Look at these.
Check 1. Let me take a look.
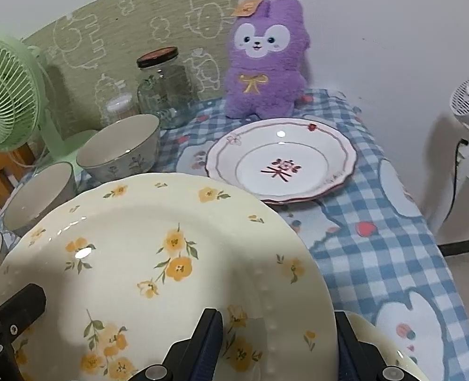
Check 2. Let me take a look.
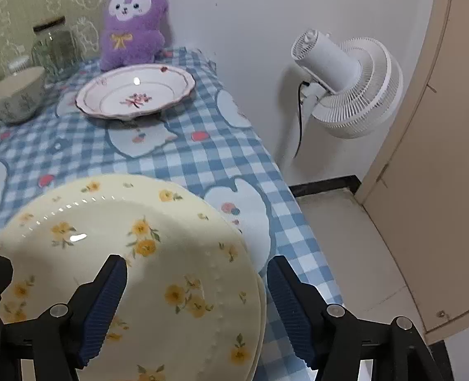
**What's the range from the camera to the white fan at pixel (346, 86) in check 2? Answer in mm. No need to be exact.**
534

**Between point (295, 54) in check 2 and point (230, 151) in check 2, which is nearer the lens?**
point (230, 151) in check 2

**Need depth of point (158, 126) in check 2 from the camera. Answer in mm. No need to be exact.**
314

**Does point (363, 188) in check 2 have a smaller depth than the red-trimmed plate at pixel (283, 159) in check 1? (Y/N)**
N

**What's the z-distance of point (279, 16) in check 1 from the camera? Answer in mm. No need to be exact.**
410

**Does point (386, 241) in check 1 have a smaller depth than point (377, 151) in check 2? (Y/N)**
Y

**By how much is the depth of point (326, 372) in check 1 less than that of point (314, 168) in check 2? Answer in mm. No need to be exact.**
1052

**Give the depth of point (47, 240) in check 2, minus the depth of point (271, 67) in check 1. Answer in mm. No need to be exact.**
-272

